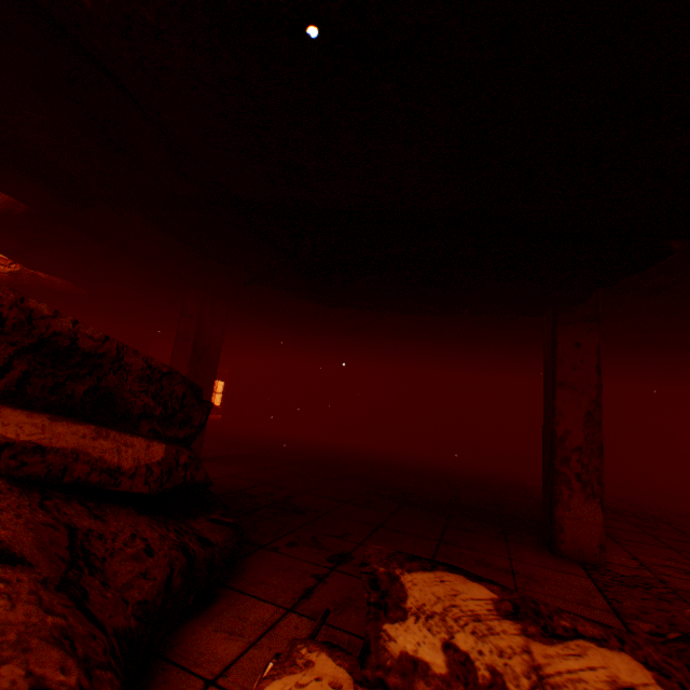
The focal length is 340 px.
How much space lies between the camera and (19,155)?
2650mm

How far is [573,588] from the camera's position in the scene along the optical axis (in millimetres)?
2404

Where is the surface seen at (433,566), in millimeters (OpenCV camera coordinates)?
(276, 687, 1070)

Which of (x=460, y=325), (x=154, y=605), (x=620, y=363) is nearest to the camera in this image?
(x=154, y=605)

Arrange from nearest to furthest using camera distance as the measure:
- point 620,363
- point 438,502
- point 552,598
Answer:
point 552,598 → point 438,502 → point 620,363

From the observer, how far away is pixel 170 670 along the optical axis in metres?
1.27

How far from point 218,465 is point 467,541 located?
3664 millimetres

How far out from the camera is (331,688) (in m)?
0.73

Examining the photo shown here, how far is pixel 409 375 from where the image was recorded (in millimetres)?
11664

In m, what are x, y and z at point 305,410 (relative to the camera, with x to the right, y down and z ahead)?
(-1.46, 2.41, 12.77)

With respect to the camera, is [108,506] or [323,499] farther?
[323,499]

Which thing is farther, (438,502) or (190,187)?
(438,502)

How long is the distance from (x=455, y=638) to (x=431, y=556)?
2.11m

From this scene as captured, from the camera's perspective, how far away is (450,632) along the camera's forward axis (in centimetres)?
83

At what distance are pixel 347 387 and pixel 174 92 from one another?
1122 cm

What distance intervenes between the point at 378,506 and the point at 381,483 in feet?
4.57

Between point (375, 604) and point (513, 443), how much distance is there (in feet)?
34.9

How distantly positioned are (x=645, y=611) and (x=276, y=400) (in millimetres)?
12021

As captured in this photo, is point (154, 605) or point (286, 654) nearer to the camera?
point (286, 654)

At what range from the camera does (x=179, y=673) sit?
1.26 meters

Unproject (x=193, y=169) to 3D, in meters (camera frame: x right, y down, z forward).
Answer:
(-0.94, -1.08, 2.13)

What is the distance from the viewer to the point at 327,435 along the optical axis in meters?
12.2

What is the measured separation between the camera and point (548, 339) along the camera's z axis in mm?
3627
